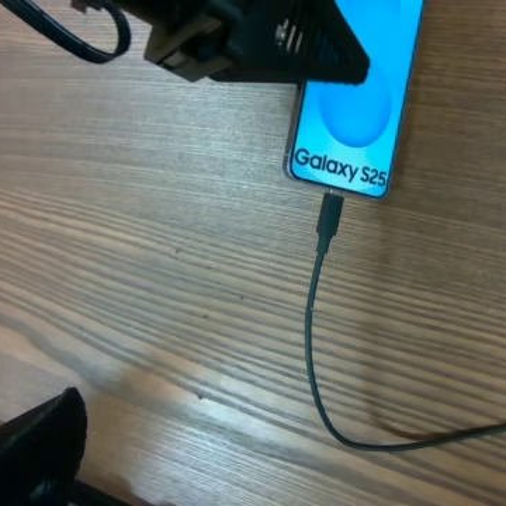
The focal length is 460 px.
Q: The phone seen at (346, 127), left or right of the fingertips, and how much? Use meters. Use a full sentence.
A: The lateral move that lines the hand up with the phone seen at (346, 127) is 0.022 meters right.
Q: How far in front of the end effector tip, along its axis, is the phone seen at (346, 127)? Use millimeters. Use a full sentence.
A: Depth-wise, along the approach, the phone seen at (346, 127) lies in front of the fingers by 202 millimeters.
